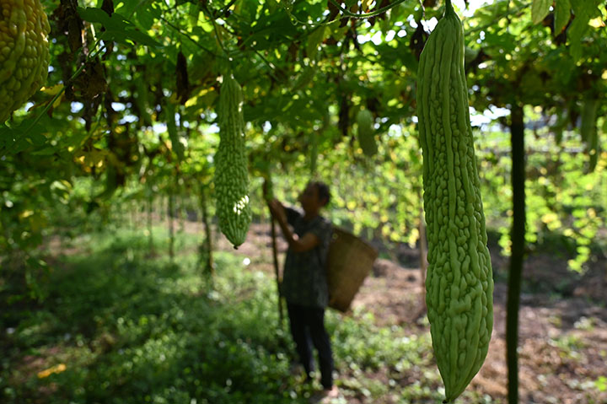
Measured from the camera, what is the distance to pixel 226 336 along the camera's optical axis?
4973mm

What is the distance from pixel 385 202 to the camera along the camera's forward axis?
6707 millimetres

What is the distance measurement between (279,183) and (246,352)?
4.82 metres

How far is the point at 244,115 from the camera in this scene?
1619 mm

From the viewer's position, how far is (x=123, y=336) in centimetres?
508

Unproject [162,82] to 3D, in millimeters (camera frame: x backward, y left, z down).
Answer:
(-1874, 655, -555)

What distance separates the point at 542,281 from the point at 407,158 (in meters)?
5.05

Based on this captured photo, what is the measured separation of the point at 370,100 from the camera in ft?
6.75

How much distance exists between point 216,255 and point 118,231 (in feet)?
20.7

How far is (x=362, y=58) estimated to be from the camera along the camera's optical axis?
154cm

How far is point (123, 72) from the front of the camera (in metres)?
2.06

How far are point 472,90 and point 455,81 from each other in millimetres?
1548

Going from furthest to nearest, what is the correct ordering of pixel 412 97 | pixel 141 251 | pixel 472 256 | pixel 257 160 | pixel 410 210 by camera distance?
pixel 141 251 → pixel 410 210 → pixel 257 160 → pixel 412 97 → pixel 472 256

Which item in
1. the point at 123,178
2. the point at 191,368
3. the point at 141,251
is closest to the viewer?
the point at 123,178

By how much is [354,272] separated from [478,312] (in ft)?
10.7

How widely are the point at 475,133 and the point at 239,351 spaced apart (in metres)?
3.23

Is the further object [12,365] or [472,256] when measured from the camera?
[12,365]

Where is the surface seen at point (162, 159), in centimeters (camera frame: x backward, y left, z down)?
(-341, 119, -36)

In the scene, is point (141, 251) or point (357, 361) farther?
point (141, 251)

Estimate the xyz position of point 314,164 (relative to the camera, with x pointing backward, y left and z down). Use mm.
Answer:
(-2299, -60, -216)

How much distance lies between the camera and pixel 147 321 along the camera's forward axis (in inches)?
217

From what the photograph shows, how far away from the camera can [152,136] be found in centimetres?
393

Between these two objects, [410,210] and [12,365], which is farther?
[410,210]
